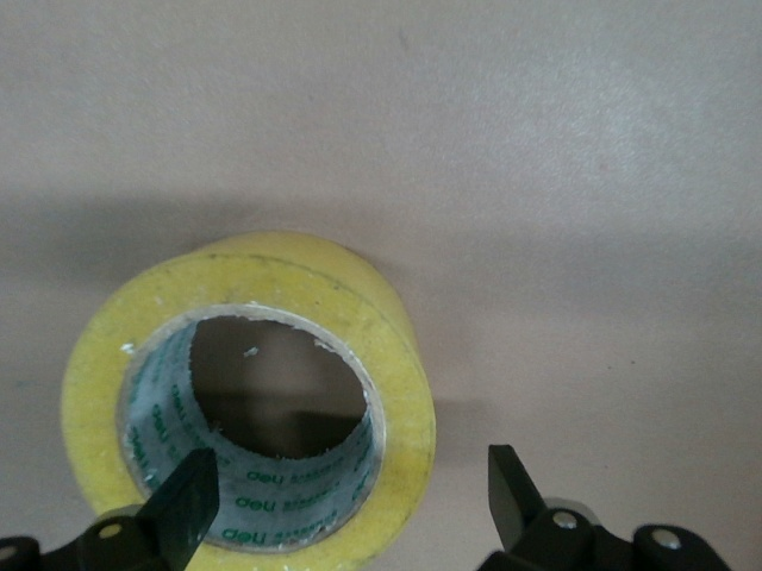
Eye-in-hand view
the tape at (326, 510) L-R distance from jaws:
0.009 m left
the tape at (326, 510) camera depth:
0.155 m
